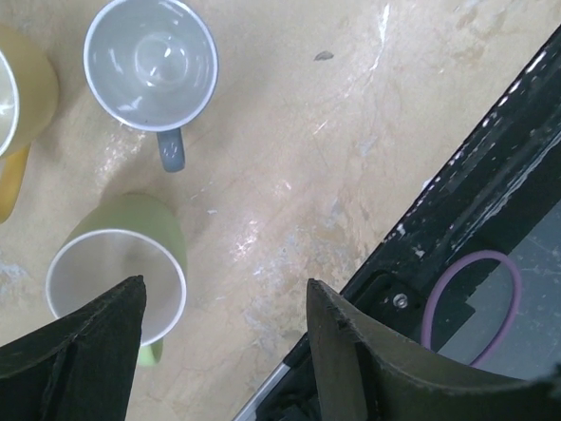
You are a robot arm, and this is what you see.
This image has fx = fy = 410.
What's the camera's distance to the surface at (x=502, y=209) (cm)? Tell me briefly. I'd say 37.9 cm.
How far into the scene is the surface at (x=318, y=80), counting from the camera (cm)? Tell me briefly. Approximately 31.6 cm.
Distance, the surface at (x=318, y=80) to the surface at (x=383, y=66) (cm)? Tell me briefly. Somewhere around 5.2 cm.
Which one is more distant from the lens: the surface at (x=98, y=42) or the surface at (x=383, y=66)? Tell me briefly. The surface at (x=383, y=66) is further away.
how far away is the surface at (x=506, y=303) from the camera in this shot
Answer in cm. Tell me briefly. Close to 41.8 cm.
